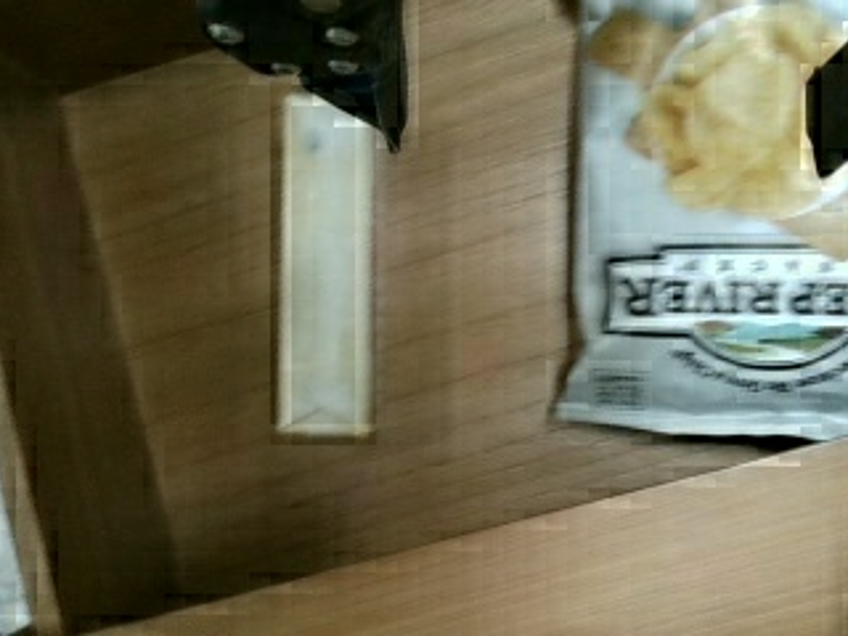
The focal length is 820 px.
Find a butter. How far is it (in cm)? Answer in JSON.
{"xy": [324, 266], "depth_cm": 27.9}
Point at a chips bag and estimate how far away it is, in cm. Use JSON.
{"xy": [767, 266], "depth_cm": 26.0}
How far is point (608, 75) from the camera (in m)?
0.283
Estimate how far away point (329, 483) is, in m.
0.304
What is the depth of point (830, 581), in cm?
19.6
